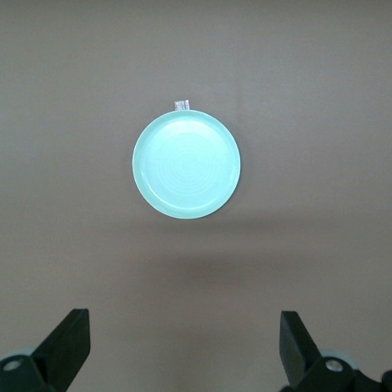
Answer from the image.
Please find the distance between the green plate near 187,164 and the gripper's fingertips. Reply in plain English.
Answer: Around 416 millimeters to the green plate near 187,164.
